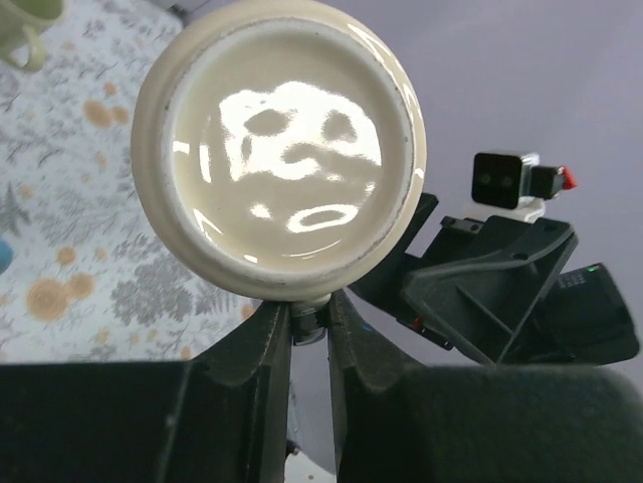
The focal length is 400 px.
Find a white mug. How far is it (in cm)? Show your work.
Pixel: (279, 143)
Endpoints: (132, 151), (425, 151)
Apparent size = 425 - 132 = 293 px
Real size ≈ 7.7 cm
Depth = focal length × real size / apparent size = 400 × 7.7 / 293 = 10.5 cm
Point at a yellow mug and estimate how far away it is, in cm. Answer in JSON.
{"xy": [25, 19], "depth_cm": 38.9}
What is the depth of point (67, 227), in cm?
46.7
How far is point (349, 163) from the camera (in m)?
0.105
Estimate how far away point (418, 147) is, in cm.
10.7
